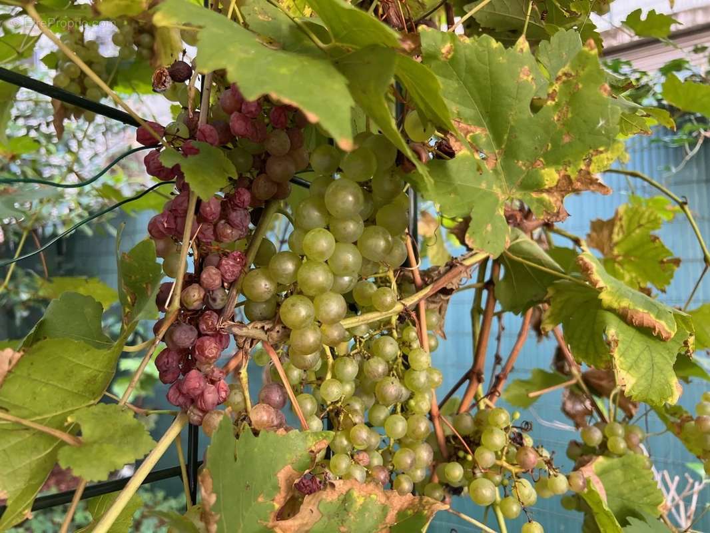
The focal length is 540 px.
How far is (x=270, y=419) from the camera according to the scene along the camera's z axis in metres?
0.31

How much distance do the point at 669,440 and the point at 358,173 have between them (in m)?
1.87

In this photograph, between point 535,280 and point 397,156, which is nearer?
point 397,156

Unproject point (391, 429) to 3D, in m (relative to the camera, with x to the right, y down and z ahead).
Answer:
(0.03, 0.12, 0.41)

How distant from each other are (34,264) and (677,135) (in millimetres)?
2450

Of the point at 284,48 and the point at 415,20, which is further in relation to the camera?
the point at 415,20

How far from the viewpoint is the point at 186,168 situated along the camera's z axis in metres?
0.29

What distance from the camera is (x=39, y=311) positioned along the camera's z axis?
201 cm

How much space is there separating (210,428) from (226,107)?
19cm

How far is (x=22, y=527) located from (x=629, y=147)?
249 cm

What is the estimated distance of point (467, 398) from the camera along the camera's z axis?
0.57 meters

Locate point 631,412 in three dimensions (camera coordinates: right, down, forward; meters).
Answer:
(0.36, 0.19, 0.71)

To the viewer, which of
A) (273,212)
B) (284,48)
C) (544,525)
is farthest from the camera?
(544,525)

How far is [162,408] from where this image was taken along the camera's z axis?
219 cm

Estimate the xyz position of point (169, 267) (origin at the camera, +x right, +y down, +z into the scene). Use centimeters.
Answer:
(-12, 0, 34)

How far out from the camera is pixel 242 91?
21cm

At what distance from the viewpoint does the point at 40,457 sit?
284mm

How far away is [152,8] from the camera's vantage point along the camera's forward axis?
0.28 meters

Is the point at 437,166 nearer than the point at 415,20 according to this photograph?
Yes

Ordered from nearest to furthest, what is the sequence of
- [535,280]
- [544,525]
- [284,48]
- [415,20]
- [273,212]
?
1. [284,48]
2. [273,212]
3. [415,20]
4. [535,280]
5. [544,525]

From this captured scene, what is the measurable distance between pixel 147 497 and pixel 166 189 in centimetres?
157

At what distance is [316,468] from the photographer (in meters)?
0.33

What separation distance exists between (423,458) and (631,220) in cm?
53
